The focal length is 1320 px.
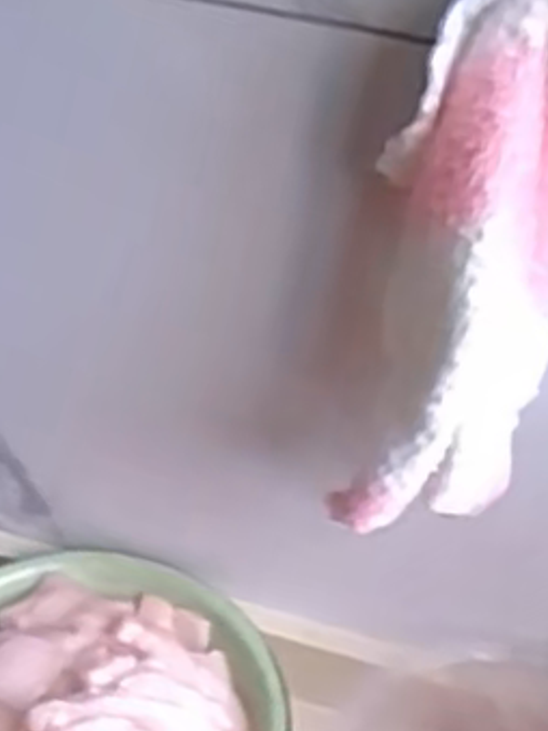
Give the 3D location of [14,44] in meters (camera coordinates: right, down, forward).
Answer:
(-0.105, -0.130, 0.524)

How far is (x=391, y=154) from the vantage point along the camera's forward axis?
457 mm

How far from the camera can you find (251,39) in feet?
1.592

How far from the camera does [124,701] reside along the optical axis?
1.794 feet

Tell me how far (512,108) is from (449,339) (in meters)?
0.080

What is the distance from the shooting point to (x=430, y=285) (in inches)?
18.18

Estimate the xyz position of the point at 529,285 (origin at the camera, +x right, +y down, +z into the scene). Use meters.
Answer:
(0.089, -0.028, 0.469)

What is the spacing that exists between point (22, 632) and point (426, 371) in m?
0.250

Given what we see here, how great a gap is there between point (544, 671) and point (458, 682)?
1.62 inches

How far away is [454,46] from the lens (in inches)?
16.72

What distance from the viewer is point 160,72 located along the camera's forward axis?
51.9cm

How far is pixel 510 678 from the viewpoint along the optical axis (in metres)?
0.630

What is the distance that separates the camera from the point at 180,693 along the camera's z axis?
1.839 ft

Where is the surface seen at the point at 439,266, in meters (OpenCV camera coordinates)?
(0.056, -0.034, 0.453)

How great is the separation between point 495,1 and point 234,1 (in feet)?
0.330

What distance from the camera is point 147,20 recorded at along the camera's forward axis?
1.614 ft
